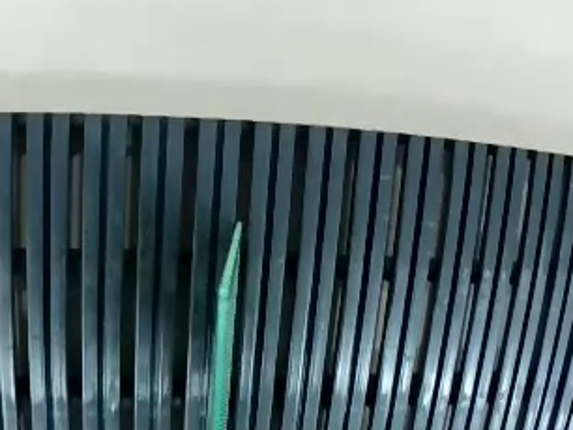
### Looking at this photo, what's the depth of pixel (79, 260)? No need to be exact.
19 cm.

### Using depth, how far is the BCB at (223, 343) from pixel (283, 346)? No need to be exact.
2 cm.

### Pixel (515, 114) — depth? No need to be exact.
24 cm.

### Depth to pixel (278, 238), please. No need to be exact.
20 cm.

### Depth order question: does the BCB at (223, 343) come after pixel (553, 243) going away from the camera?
No.

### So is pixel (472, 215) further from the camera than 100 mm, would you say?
Yes.

